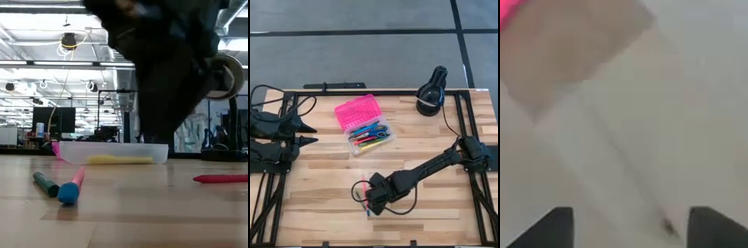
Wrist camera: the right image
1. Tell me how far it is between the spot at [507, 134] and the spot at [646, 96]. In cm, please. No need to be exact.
Straight line: 4 centimetres.
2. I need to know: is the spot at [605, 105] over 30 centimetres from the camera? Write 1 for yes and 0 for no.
0
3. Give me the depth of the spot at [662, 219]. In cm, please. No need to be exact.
Approximately 15 centimetres.
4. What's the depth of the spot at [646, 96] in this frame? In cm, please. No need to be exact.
The camera is 14 centimetres from the spot at [646, 96].
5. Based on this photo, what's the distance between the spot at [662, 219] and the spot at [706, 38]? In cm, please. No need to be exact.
Close to 5 centimetres.
